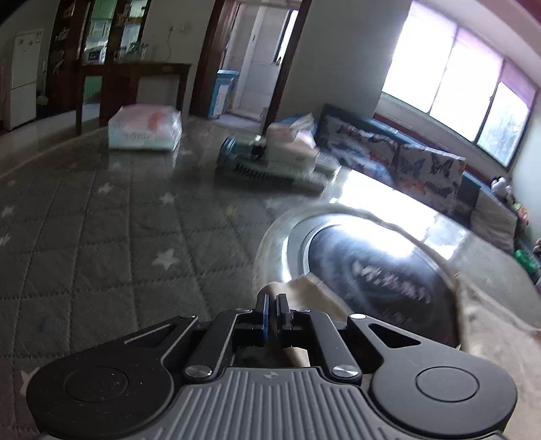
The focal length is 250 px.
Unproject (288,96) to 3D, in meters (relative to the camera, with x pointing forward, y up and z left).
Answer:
(1.875, 1.189, -0.142)

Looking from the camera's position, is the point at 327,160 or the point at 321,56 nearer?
the point at 327,160

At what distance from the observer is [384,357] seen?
2.40 inches

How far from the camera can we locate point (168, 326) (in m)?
0.085

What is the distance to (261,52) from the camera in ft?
11.662

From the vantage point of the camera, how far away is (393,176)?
172.0 cm

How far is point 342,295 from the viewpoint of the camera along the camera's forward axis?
0.234 meters

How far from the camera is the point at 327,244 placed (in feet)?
0.971

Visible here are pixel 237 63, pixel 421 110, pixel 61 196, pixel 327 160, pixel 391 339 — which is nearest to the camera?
pixel 391 339

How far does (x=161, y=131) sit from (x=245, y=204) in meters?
0.207

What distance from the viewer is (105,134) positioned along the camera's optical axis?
1.290 ft

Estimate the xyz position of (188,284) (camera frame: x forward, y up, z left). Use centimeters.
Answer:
(19.6, -3.9, 6.9)

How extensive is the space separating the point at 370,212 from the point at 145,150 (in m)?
0.402

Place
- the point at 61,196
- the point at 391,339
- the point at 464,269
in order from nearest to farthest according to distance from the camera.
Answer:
the point at 391,339 < the point at 61,196 < the point at 464,269

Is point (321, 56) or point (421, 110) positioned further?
point (421, 110)

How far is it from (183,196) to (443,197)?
2007 millimetres

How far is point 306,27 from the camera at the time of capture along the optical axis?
149.4cm

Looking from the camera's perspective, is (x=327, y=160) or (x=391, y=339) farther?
(x=327, y=160)

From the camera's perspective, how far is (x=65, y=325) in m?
0.127

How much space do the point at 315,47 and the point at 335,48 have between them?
16.1 centimetres

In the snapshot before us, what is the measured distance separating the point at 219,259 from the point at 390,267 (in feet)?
0.693

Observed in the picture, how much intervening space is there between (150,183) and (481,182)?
266.3 centimetres

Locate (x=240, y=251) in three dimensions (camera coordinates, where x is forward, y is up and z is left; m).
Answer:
(0.244, -0.014, 0.031)
